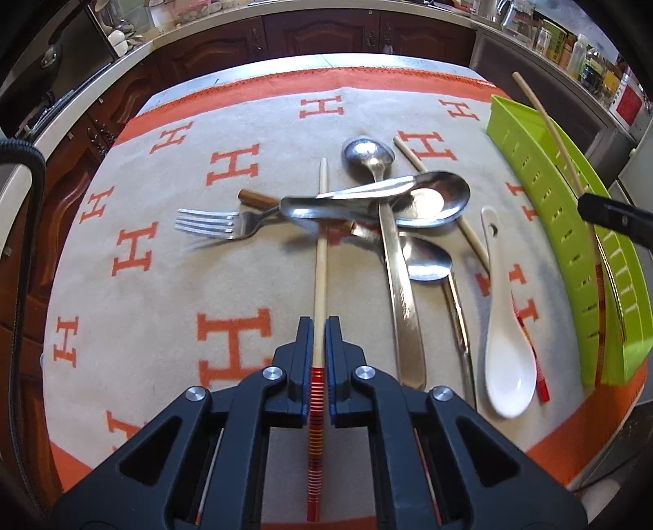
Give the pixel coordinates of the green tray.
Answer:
(530, 175)

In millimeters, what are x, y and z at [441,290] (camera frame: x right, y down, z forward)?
(73, 20, 136)

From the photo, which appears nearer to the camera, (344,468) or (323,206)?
(344,468)

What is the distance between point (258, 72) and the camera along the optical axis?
313 millimetres

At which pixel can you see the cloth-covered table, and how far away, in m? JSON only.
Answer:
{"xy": [143, 253], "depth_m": 0.159}

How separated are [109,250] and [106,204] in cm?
7.2

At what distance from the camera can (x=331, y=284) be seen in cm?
14.2

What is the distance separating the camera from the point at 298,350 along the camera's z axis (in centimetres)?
9.4

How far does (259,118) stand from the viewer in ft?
0.754

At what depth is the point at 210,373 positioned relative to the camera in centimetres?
12.0

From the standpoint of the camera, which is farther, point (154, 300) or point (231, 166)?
point (231, 166)

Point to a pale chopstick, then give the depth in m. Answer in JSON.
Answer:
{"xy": [319, 265], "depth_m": 0.147}

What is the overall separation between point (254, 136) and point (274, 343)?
18.6cm

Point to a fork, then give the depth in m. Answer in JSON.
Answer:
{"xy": [212, 224], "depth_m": 0.161}

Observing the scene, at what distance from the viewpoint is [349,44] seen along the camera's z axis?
23.66 inches

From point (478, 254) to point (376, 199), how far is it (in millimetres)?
81

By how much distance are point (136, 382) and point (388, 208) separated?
0.656 feet

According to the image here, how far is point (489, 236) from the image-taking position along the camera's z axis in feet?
0.398

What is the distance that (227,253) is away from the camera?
155 millimetres

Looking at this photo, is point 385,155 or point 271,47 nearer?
point 385,155

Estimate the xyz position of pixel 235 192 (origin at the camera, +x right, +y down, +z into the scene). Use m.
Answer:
(-0.064, -0.048, 0.180)

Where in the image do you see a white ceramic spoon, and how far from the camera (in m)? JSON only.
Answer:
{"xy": [506, 326], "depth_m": 0.115}
